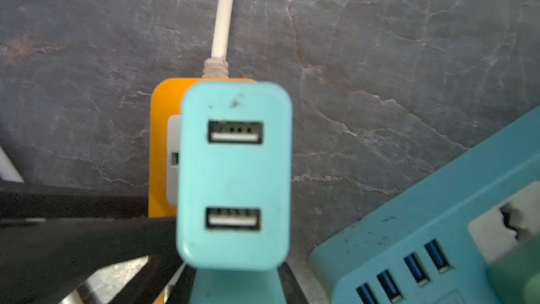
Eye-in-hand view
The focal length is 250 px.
Does nudging the blue power strip toward the right edge of the picture mean closing in on the teal adapter sideways? no
Cropping away the lower part of the picture bit by bit, which of the teal adapter or the blue power strip is the last to remain? the teal adapter
Would turning the camera to the left make the blue power strip drift toward the edge of the frame? yes
If the teal adapter were put where the blue power strip is and the blue power strip where the teal adapter is, would the blue power strip be moving away from the camera? no
